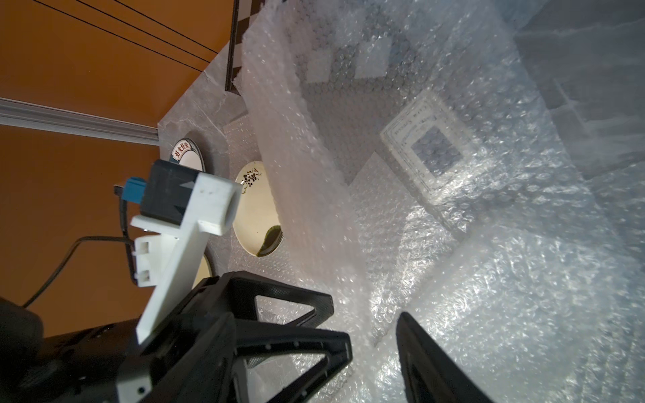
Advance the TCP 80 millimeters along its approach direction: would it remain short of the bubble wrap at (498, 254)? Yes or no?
Yes
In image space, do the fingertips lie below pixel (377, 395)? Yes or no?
No.
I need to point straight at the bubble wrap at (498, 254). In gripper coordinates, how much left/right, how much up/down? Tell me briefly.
Go 164 millimeters to the right and 46 millimeters down.
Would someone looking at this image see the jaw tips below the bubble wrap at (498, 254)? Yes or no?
Yes.
